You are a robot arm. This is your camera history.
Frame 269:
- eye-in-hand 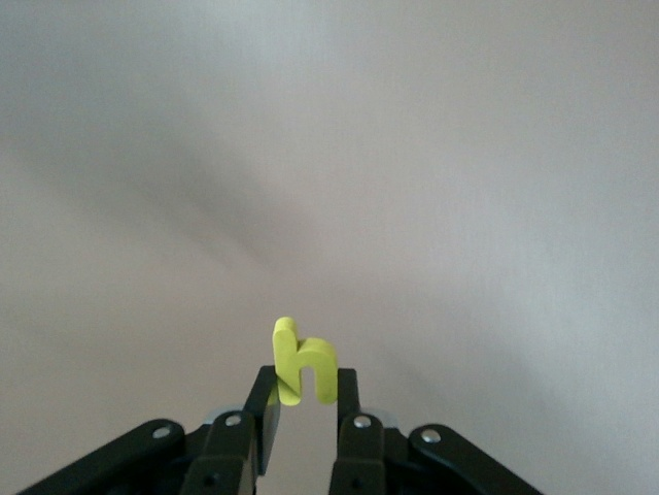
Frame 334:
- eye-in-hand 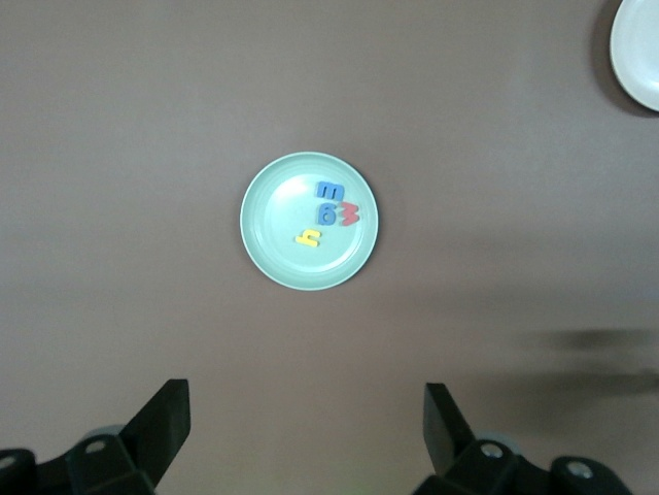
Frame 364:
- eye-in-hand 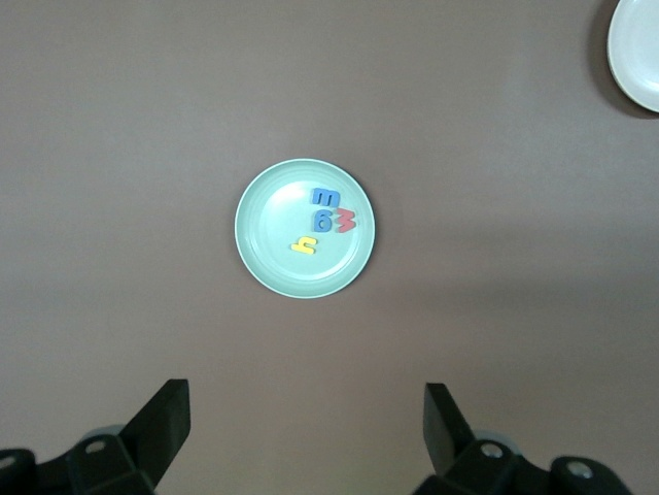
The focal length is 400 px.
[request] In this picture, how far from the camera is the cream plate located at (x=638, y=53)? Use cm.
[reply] 52.7
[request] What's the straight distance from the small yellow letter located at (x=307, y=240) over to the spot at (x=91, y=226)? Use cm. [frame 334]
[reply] 33.8
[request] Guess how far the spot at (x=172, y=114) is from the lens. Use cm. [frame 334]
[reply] 58.3
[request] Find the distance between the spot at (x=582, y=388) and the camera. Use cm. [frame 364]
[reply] 61.5
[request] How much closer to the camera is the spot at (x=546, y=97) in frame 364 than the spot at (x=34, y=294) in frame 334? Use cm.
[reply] 8.5
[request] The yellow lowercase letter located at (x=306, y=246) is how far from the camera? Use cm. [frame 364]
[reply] 59.1
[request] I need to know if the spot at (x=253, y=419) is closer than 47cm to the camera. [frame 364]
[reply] no
